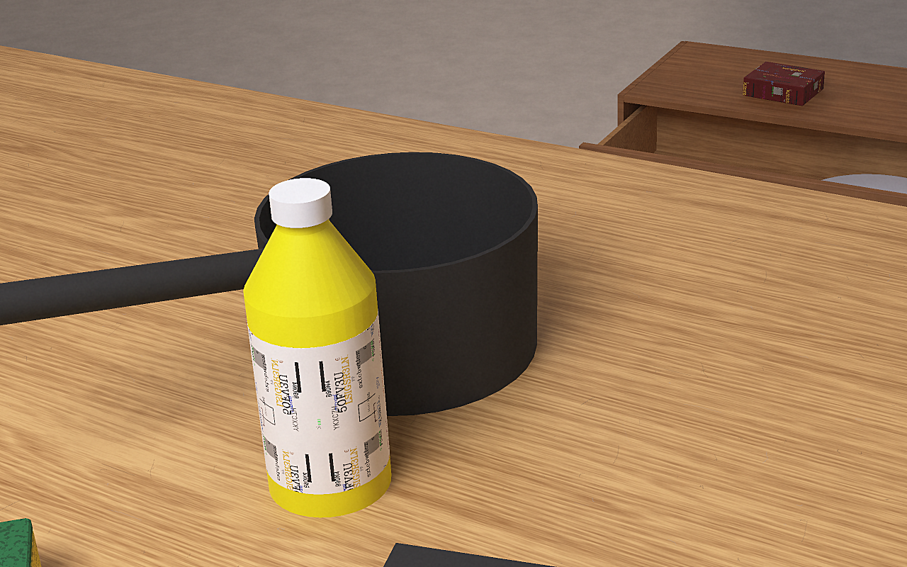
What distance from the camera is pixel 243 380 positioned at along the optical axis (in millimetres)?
896

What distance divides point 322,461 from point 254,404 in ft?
0.427

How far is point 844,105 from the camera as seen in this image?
6.282 feet

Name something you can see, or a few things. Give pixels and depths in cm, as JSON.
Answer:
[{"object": "bottle", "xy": [317, 360], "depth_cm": 72.5}]

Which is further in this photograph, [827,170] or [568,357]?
[827,170]

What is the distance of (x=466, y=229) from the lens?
965 mm

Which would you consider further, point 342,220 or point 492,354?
point 342,220

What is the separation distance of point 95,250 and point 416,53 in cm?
293.3

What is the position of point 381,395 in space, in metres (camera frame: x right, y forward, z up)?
(-0.037, 0.764, -0.058)

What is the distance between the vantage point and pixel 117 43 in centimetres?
413.2

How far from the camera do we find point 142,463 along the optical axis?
0.822m

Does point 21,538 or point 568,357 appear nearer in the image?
point 21,538

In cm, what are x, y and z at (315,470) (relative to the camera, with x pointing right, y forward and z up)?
(-7.1, 75.6, -9.6)

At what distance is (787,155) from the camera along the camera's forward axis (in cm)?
199.9

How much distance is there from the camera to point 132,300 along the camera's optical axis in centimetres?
78.8

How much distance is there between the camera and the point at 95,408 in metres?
0.876

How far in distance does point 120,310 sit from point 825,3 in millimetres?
3501

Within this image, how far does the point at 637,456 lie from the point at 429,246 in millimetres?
242
